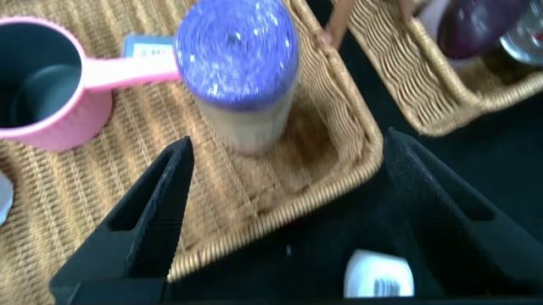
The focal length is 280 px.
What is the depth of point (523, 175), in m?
0.240
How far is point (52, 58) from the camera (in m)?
0.222
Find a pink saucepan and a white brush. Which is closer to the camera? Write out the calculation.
Pink saucepan: at (42, 93), depth: about 22.8 cm
White brush: at (379, 275), depth: about 19.2 cm
Compare the depths: 19.2 < 22.8
Closer to the camera: white brush
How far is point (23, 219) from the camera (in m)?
0.214
